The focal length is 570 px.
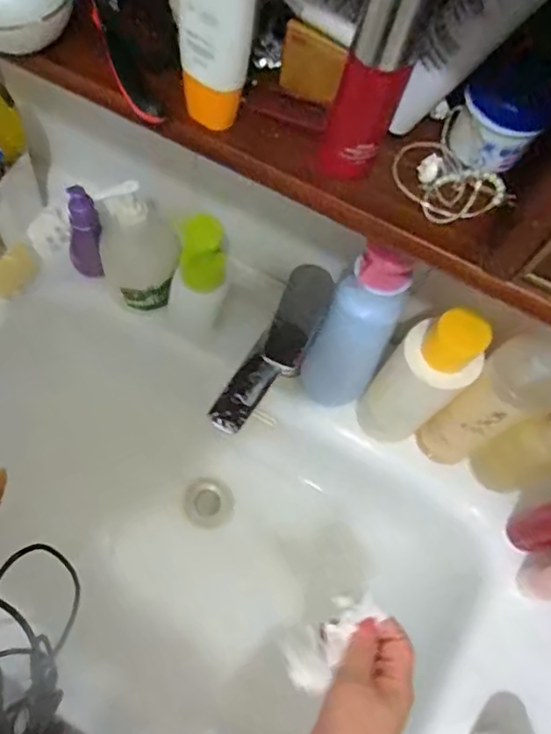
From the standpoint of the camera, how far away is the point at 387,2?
28.3 cm

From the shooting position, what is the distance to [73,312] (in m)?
0.652

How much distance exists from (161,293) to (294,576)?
36.3cm

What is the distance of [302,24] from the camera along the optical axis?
352 millimetres

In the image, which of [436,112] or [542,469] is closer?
[436,112]

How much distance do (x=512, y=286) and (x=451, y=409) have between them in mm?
223

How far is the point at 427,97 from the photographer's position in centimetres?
35.6

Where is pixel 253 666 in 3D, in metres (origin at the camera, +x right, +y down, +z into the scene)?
(-0.028, 0.326, 0.579)

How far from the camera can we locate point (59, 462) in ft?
2.149

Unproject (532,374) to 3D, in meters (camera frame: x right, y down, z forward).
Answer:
(0.194, 0.013, 0.489)

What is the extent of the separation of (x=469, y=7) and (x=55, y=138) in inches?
19.79

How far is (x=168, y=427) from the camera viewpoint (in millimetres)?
706

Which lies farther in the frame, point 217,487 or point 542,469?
point 217,487

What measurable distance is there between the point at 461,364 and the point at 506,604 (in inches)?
10.47

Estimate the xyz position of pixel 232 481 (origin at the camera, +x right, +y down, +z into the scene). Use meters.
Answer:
(-0.060, 0.152, 0.712)

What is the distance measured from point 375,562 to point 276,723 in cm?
20.3

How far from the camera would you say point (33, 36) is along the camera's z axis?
1.179ft

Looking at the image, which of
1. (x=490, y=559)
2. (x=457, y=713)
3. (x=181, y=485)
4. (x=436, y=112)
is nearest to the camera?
(x=436, y=112)

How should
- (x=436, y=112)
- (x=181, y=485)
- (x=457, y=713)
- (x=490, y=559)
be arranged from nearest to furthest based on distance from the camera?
(x=436, y=112)
(x=457, y=713)
(x=490, y=559)
(x=181, y=485)

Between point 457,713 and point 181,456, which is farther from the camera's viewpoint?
point 181,456

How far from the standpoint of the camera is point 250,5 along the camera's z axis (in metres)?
0.307

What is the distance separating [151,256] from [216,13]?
1.248 feet

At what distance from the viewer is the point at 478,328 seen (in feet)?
1.577
